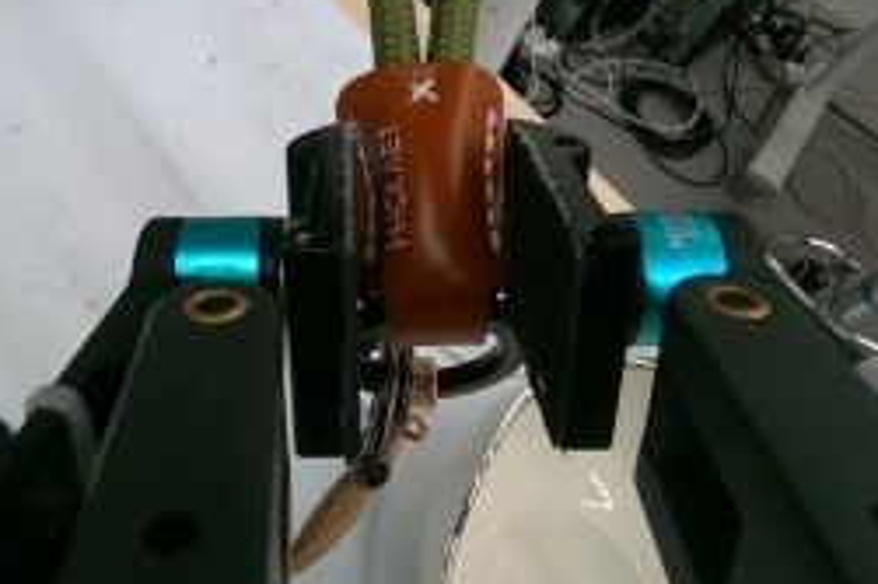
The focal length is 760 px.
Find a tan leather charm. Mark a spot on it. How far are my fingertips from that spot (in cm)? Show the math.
Where the fingertips would meet: at (430, 274), depth ≈ 11.2 cm
Tan leather charm: at (425, 110), depth ≈ 11.3 cm
Ahead = object depth - fingertip depth = 11.3 - 11.2 = 0.1 cm
Right of the fingertips ≈ -0.1 cm
Down from the fingertips ≈ -2.4 cm
Distance = sqrt(ahead^2 + right^2 + down^2) = sqrt(0.1^2 + (-0.1)^2 + (-2.4)^2) = 2.4 cm
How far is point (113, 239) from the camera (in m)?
0.32
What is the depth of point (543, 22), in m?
1.62
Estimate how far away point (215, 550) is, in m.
0.05
